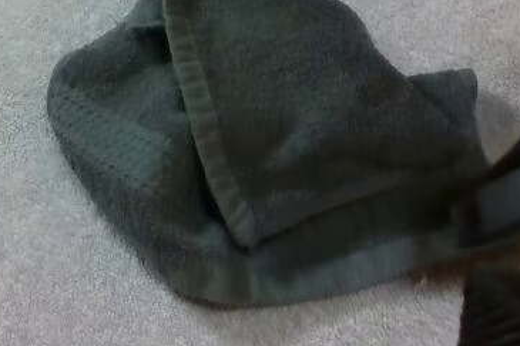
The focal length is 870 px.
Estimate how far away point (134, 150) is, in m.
0.404
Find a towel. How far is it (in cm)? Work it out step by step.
Pixel: (269, 138)
Endpoints: (101, 35), (444, 260)
Apparent size = √((444 − 101)² + (260 − 35)²) = 410 px
True size ≈ 19.9 cm
Distance = focal length × true size / apparent size = 870 × 19.9 / 410 = 42.2 cm
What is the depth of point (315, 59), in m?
0.404
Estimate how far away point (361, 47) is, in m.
0.406
